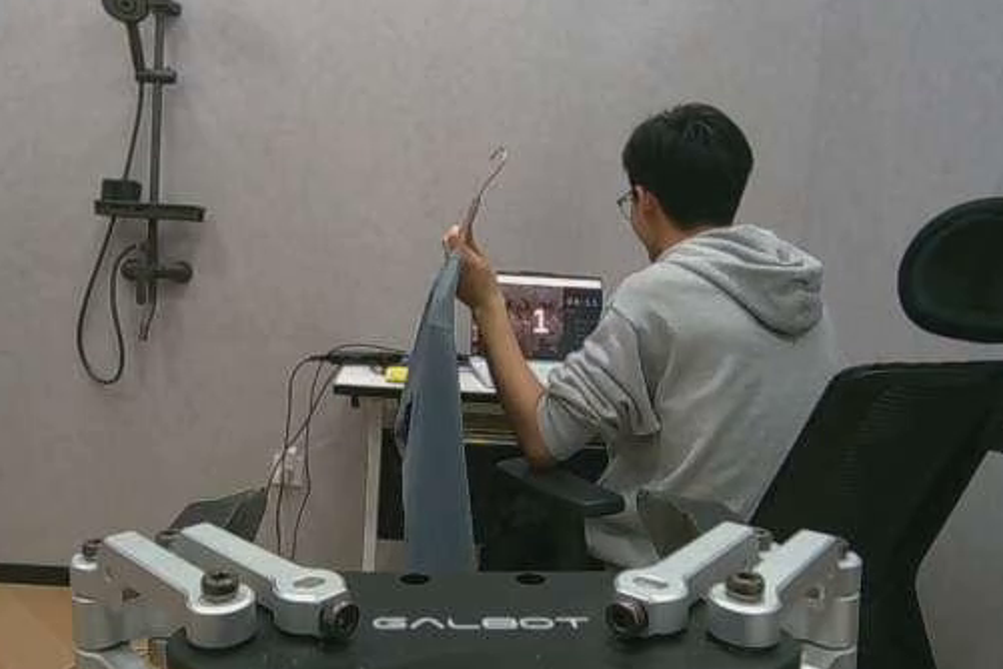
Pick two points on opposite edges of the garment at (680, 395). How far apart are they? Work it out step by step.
Actual size: about 53.6 cm
Edge pixels: (591, 547), (774, 236)
Size in pixels = sqrt((774 - 591)^2 + (547 - 236)^2) = 361 px
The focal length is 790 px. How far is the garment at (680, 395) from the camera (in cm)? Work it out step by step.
Distance from the camera = focal length * actual size / size in pixels = 790 * 53.6 / 361 = 117.3 cm
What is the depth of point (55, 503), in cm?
227.1
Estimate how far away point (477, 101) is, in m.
2.17
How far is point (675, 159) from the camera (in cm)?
119.1
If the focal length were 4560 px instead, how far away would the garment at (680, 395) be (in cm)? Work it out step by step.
Distance from the camera = focal length * actual size / size in pixels = 4560 * 53.6 / 361 = 677.1 cm
